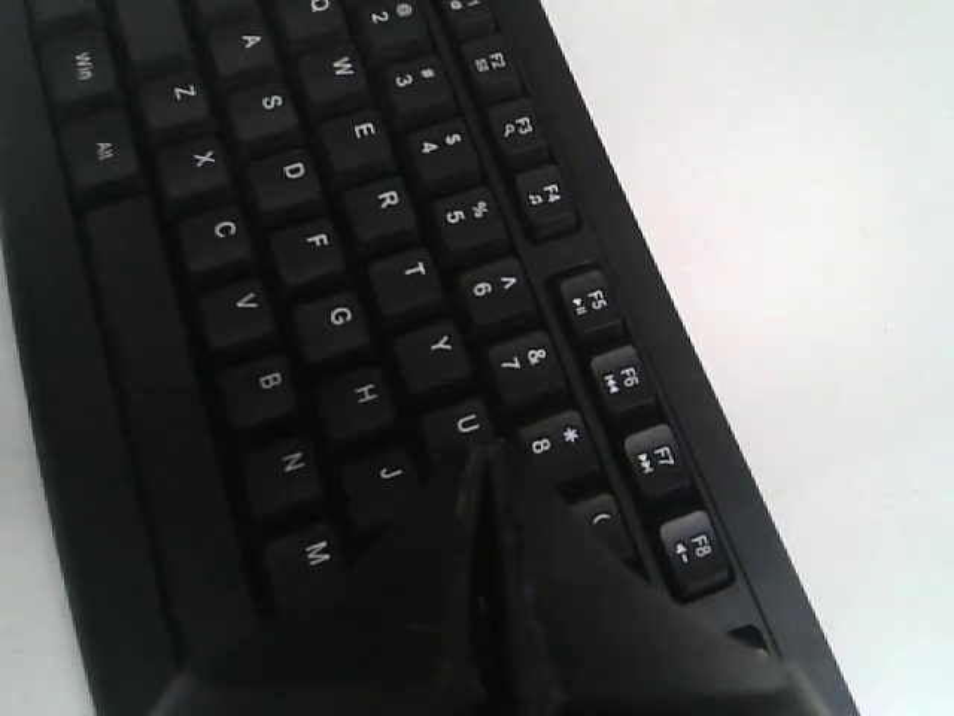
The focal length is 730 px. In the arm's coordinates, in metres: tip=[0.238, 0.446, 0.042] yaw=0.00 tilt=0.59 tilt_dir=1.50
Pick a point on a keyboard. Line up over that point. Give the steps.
Keyboard: pixel (325, 246)
Where the gripper would land: (472, 528)
Gap right in the picture ~ -0.034 m
Gap up in the picture ~ 0.061 m
Picture right, in the arm's axes = (cos(yaw), sin(yaw)) = (cos(0.00), sin(0.00)) = (1.000, 0.000)
Picture up, in the arm's axes = (-sin(yaw), cos(yaw)) = (0.000, 1.000)
Move = gap right * picture right + gap up * picture up = -0.034 * (1.000, 0.000) + 0.061 * (0.000, 1.000) = (-0.034, 0.061) m
Goal = tip + move = (0.238, 0.446) + (-0.034, 0.061) = (0.204, 0.507) m
Distance to move = sqrt((-0.034)**2 + 0.061**2) = 0.070 m
Already lined up (within 0.02 m)? 0.070 >= 0.02, so no
